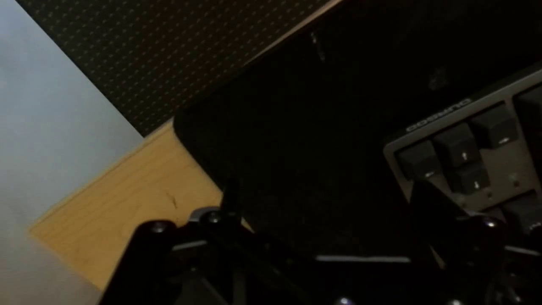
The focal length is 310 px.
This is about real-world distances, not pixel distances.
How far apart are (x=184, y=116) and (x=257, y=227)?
91 millimetres

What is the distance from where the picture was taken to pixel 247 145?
0.628 ft

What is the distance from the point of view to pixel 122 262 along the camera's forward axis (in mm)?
90

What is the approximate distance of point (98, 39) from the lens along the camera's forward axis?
92.8cm

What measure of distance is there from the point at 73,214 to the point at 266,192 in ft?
0.45

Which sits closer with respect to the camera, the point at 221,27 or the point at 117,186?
the point at 117,186

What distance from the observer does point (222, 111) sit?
0.18m

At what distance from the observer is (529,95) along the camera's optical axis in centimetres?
16.0

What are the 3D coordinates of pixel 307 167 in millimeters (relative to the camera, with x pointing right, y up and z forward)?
(22, -9, 197)

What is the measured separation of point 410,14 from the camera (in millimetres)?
158

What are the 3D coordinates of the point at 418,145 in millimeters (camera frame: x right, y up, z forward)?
(81, 4, 173)

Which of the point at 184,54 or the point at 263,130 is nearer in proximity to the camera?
the point at 263,130

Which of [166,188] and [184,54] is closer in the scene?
[166,188]

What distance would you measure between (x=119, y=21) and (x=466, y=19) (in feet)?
3.22

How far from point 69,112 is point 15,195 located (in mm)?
302

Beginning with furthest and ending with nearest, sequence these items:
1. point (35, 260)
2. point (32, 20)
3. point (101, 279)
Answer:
1. point (32, 20)
2. point (35, 260)
3. point (101, 279)

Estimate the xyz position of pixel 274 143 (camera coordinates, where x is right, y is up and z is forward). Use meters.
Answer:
(0.001, 0.006, 0.190)

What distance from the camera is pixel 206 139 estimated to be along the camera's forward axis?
0.19 meters

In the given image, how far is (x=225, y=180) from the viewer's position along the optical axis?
0.664 feet

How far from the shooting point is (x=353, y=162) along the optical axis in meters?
0.20

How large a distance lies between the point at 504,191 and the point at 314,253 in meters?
0.12

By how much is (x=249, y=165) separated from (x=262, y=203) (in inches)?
1.16

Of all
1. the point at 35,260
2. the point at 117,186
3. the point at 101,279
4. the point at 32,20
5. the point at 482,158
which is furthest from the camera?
the point at 32,20
